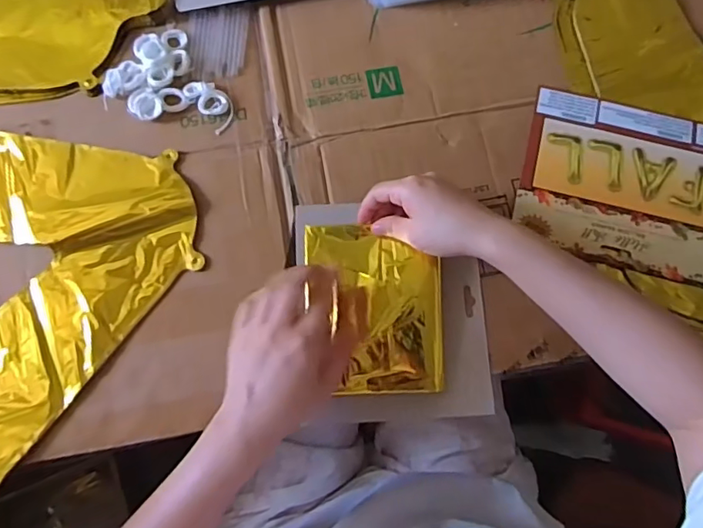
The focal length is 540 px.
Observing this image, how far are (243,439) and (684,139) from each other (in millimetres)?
488

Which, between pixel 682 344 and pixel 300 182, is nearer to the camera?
pixel 682 344

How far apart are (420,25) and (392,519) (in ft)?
1.553

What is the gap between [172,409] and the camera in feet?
1.538

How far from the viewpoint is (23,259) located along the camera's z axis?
19.15 inches

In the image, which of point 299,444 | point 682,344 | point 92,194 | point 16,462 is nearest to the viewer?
point 682,344

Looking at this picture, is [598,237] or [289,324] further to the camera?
[598,237]

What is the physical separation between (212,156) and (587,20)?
41.4 centimetres

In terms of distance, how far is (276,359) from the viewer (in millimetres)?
395

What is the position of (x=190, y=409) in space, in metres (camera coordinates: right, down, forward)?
(-0.137, 0.123, 0.469)

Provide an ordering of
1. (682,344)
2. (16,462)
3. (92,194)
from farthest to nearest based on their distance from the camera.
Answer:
(92,194), (16,462), (682,344)

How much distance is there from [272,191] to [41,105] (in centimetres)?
24.6

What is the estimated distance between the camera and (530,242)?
411 millimetres

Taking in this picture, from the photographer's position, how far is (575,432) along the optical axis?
121.4 cm

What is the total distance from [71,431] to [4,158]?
260 mm

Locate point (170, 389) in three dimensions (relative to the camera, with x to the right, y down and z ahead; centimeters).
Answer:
(-15.5, 10.7, 47.2)

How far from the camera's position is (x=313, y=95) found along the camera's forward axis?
1.737 ft

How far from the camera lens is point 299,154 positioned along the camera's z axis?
0.514 meters

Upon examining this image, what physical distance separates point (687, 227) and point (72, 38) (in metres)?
0.628

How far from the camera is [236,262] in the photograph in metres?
0.489

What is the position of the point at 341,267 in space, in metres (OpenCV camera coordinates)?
(-0.009, 0.003, 0.479)

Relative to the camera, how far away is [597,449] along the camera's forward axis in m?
1.184

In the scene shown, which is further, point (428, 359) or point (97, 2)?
point (97, 2)
